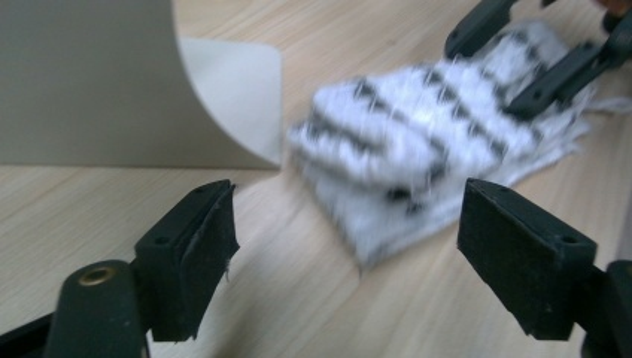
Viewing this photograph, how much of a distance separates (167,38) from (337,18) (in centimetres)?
15.1

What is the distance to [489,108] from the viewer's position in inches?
5.80

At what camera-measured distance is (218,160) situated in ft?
0.440

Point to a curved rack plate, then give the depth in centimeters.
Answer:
(112,82), 9.7 centimeters

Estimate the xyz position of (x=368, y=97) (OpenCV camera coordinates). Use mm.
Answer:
(20, -30, 120)

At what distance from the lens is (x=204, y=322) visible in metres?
0.109

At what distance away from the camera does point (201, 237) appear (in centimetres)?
7.3

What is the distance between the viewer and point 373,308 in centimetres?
11.9

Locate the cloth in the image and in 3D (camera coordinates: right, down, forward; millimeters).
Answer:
(416,149), at (37, -11, 120)

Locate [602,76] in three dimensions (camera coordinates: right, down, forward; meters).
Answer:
(0.191, -0.068, 0.214)

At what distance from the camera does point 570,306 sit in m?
0.061

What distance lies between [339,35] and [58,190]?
0.165m

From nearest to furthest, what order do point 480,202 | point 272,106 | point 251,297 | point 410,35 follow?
point 480,202 < point 251,297 < point 272,106 < point 410,35

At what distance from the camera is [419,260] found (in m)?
0.131

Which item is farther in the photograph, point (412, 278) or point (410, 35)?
point (410, 35)

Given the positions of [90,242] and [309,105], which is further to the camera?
[309,105]

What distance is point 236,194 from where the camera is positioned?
0.444ft

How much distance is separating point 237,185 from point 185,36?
0.101 meters

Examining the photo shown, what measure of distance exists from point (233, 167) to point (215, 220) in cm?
6.2
